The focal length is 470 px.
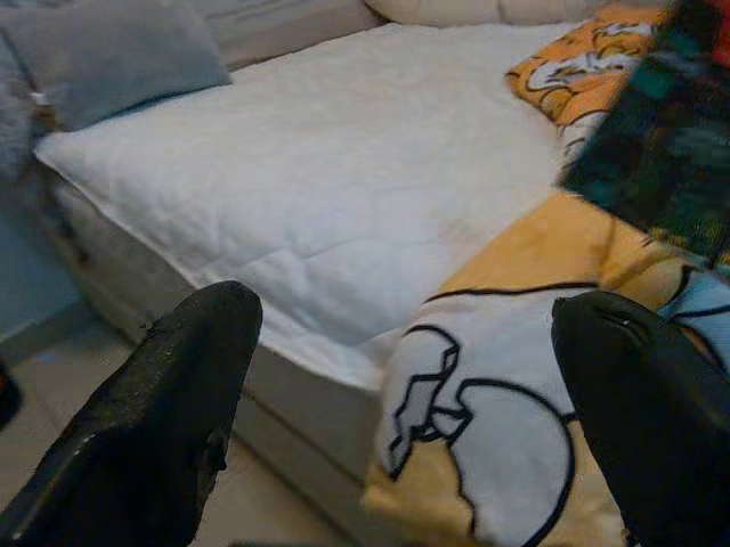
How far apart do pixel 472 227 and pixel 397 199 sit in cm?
11.2

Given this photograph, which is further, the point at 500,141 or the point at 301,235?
the point at 500,141

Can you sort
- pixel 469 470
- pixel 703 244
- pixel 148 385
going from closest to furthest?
1. pixel 148 385
2. pixel 703 244
3. pixel 469 470

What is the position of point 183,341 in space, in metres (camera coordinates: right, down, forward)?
(-0.029, 0.010, 0.072)

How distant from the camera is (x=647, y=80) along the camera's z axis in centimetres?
23.2

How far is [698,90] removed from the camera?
22.5 centimetres

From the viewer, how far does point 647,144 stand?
0.775 feet

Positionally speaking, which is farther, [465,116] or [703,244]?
[465,116]

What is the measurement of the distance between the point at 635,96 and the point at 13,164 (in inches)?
44.90

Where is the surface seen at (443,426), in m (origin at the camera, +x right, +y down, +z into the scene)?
(0.053, 0.111, 0.343)

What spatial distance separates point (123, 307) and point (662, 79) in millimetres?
1097

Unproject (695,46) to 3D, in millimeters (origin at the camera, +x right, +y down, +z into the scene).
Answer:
(157, -112, 223)

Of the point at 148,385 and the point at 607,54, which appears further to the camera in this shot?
the point at 607,54

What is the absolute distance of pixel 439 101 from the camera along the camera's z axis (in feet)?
2.71

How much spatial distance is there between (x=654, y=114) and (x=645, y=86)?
0.01m

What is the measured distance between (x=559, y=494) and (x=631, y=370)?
0.24 m

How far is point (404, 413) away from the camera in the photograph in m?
0.37

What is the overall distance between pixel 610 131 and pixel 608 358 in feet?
0.67

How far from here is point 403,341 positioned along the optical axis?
0.39 m

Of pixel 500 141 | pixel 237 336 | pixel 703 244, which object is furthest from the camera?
pixel 500 141

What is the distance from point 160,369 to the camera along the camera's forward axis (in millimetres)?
65

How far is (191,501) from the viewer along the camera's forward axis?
0.07m

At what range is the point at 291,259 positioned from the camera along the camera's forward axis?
0.54 metres
